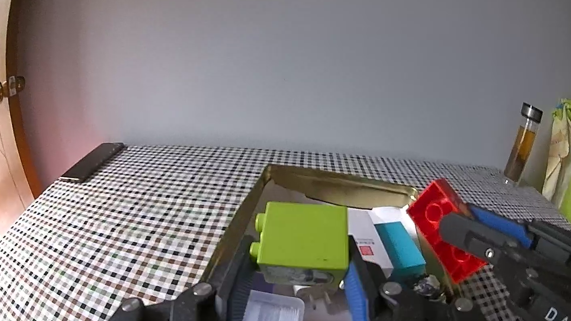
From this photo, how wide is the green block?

around 1.5 inches

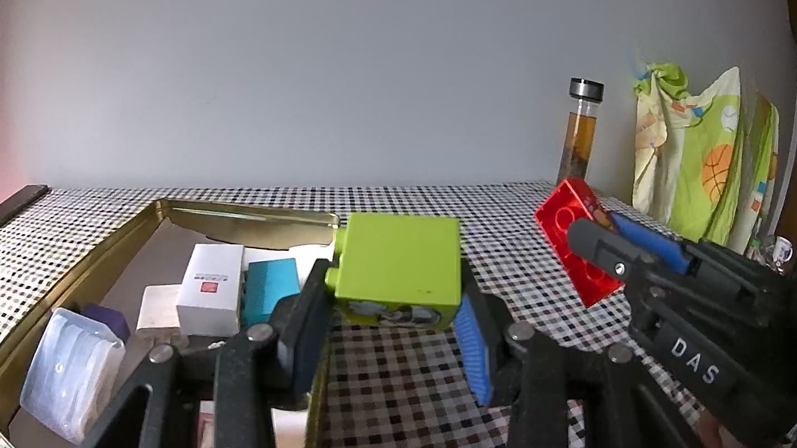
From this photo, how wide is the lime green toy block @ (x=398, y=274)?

around 1.5 inches

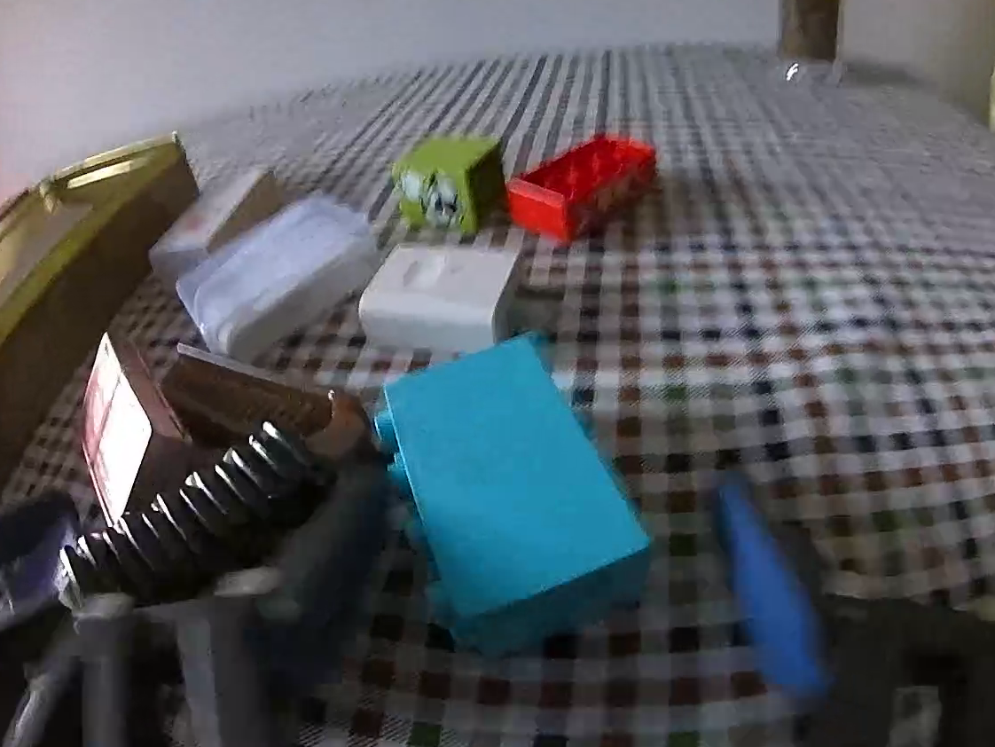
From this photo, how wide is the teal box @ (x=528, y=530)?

around 1.6 inches

